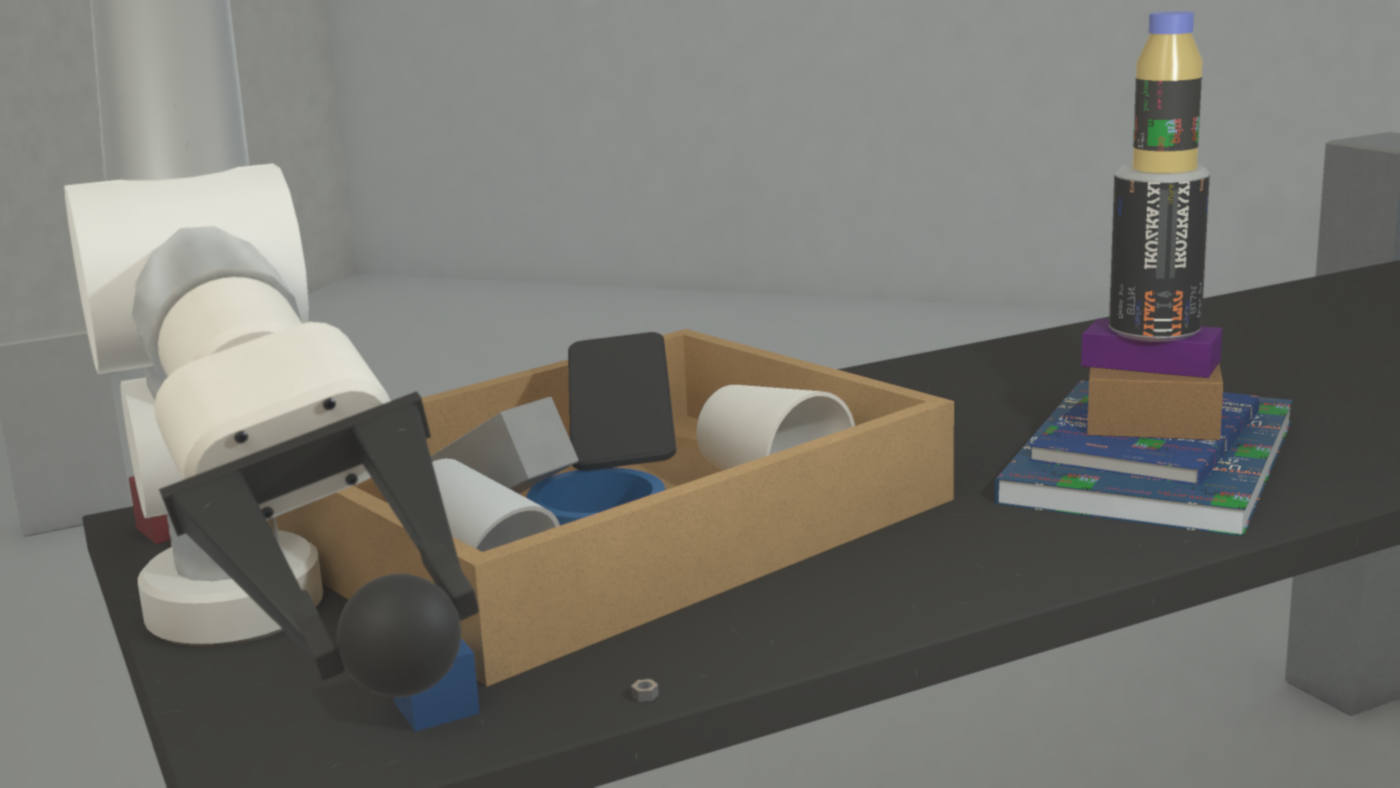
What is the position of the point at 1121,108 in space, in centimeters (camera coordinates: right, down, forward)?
(113.2, -76.7, 418.7)

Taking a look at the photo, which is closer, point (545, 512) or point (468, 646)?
point (468, 646)

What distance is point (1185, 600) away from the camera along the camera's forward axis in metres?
1.007

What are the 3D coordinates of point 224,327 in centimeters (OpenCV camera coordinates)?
(-18.8, -2.6, 61.5)

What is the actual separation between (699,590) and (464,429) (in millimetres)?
289

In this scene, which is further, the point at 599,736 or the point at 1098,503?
the point at 1098,503

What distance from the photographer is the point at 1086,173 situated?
14.013 feet

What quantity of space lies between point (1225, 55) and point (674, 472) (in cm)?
330.6

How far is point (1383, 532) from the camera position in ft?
3.541

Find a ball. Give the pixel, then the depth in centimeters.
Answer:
[399, 635], 48.8 centimeters

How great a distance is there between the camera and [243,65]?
4.617 metres

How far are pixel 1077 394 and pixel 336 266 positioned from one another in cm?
414.7

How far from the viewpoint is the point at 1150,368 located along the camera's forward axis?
1.147 meters

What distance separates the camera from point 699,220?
15.526 ft

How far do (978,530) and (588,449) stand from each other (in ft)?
0.903

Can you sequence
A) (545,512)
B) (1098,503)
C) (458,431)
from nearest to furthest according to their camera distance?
(545,512) < (1098,503) < (458,431)

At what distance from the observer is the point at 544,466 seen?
3.364ft

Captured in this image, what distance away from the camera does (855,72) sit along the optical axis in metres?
4.422
